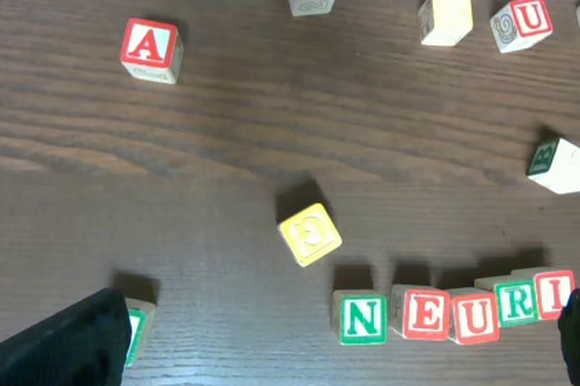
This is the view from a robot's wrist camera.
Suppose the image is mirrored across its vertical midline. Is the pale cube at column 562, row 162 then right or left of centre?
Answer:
Left
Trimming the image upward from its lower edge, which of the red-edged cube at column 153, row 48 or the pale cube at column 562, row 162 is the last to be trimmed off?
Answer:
The red-edged cube
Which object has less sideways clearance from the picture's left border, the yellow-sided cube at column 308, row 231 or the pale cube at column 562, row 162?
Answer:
The yellow-sided cube
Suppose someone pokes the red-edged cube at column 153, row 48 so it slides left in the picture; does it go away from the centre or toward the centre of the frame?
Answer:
Away from the centre
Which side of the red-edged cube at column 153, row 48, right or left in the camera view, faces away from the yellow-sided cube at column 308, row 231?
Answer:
Left
